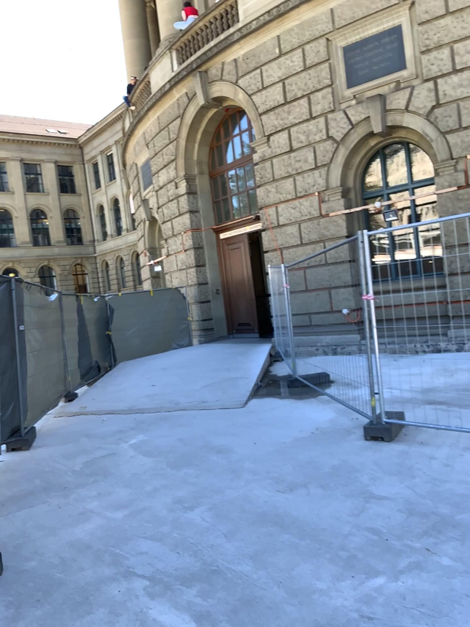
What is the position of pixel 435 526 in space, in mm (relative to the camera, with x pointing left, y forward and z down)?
(-1162, 3047, 1249)

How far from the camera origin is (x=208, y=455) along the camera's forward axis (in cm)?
485

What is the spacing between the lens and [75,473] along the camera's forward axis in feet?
15.4

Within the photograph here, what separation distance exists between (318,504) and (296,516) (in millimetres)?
232

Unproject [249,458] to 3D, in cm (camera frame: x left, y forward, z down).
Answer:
(-12, 466, 130)

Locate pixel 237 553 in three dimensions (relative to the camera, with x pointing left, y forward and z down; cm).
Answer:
(-1, 294, 136)

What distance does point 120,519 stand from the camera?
3.60 metres

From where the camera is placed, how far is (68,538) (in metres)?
3.36

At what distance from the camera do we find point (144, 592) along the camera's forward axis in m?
2.64

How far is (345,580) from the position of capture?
2566 mm

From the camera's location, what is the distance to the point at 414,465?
4066mm

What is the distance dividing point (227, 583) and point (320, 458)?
6.49 feet

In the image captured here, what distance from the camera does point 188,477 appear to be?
14.2ft

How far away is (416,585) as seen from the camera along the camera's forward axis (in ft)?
8.12
